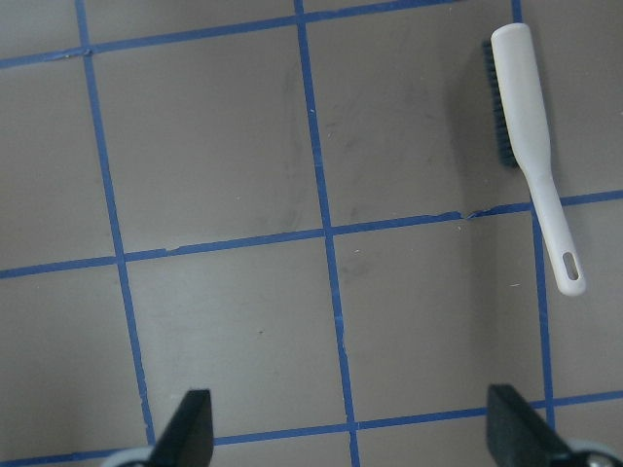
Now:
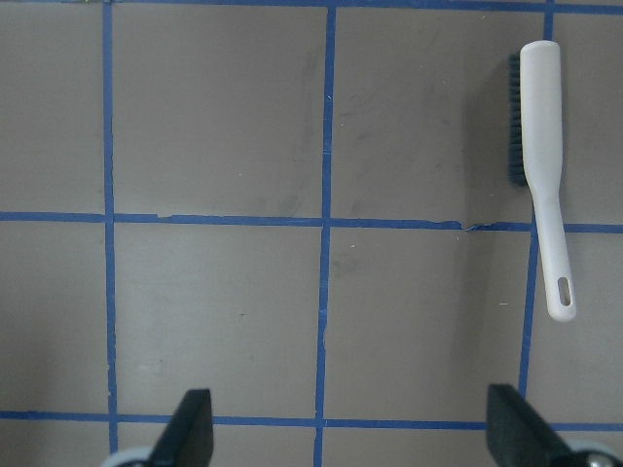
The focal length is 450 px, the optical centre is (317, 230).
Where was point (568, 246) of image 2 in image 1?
[569, 220]
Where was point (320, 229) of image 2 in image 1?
[323, 239]
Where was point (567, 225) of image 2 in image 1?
[565, 199]
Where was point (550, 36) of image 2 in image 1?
[519, 18]
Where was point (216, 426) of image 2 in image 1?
[253, 443]
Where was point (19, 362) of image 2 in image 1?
[57, 408]
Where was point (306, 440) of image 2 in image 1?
[341, 445]
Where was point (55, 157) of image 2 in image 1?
[62, 208]
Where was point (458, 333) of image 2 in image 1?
[474, 320]
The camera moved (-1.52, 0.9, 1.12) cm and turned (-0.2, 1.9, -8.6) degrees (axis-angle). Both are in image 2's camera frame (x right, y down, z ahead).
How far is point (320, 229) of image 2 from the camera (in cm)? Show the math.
Same point in image 1: (323, 239)
Lens distortion: small
Without the rotation = (323, 239) rotated by (0.2, -1.9, 8.6) degrees = (307, 237)
Disparity in x = 307 - 320 = -13 px
Pixels from centre = 307 - 317 = -10 px
Depth = (focal length * move right - pixels from centre * move ahead) / disparity = (450 * (-1.52) - (-10) * 1.12) / (-13) = (-684 - (-11.2)) / (-13) = -672.8 / (-13) = 51.8 cm
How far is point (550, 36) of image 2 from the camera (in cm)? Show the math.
Same point in image 1: (519, 18)
Lens distortion: small
Without the rotation = (519, 18) rotated by (0.2, -1.9, 8.6) degrees = (531, 50)
Disparity in x = 531 - 550 = -19 px
Pixels from centre = 531 - 317 = 214 px
Depth = (focal length * move right - pixels from centre * move ahead) / disparity = (450 * (-1.52) - 214 * 1.12) / (-19) = (-684 - 239.68) / (-19) = -923.68 / (-19) = 48.6 cm
